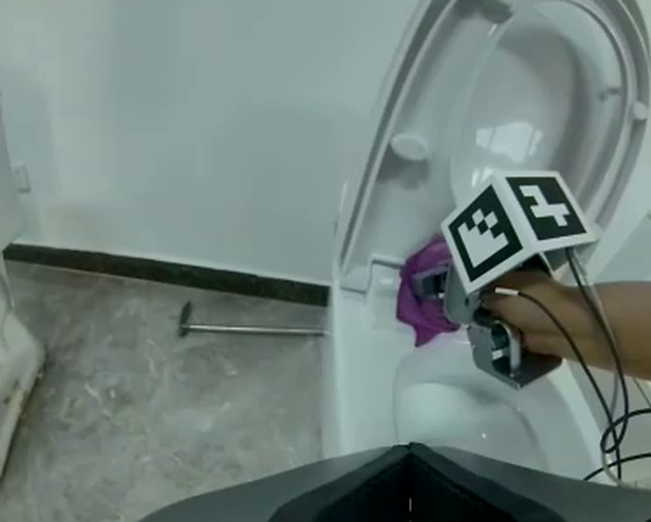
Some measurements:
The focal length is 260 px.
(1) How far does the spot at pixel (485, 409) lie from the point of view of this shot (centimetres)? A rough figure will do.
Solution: 36 cm
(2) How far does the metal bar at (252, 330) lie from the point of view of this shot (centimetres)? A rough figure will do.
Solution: 81 cm
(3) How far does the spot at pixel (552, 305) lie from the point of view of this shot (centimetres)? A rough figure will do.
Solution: 15 cm
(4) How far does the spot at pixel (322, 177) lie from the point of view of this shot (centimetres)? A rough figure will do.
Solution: 69 cm
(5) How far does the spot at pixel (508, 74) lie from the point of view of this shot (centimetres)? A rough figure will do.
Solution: 26 cm
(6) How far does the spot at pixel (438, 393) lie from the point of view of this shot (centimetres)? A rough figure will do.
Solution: 38 cm
